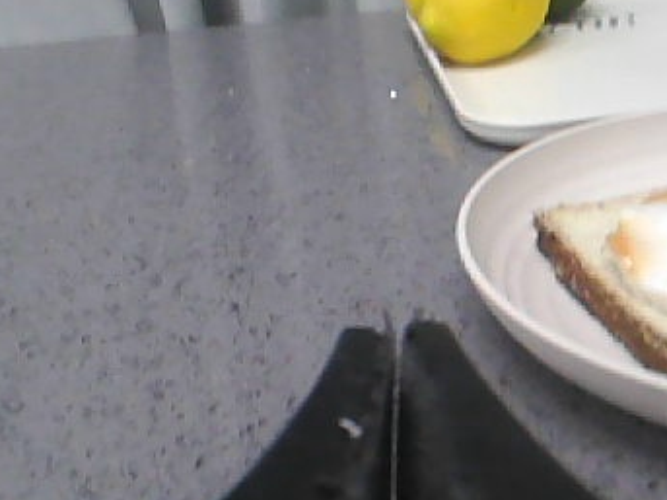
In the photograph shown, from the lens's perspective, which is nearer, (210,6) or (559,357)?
(559,357)

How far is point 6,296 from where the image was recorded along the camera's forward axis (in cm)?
35.4

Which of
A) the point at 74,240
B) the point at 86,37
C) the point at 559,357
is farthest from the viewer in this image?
the point at 86,37

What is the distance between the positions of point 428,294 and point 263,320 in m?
0.055

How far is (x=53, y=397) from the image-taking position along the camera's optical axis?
0.293 m

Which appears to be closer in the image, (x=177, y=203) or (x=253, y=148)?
(x=177, y=203)

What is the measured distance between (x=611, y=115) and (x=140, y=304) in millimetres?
252

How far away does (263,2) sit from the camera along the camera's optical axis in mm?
689

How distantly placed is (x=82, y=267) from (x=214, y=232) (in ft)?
0.168

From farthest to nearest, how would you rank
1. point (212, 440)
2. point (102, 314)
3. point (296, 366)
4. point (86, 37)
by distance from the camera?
point (86, 37) > point (102, 314) > point (296, 366) > point (212, 440)

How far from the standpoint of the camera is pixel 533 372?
27.4cm

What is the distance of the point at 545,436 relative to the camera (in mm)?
250

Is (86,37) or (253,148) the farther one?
(86,37)

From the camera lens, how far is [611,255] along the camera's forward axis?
11.00 inches

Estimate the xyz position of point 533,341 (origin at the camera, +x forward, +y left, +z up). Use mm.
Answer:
(243, -51, -23)

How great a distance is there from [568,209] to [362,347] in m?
0.218

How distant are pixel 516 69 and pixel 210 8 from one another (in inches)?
10.99

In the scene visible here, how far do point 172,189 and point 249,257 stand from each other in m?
0.085

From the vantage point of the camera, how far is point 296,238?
14.52 inches

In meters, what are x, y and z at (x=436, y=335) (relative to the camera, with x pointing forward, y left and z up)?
(0.114, -0.012, -0.010)

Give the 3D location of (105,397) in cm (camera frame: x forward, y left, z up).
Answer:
(28.9, 6.6, -4.3)

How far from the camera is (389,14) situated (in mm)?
684

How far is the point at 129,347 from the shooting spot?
0.312 meters
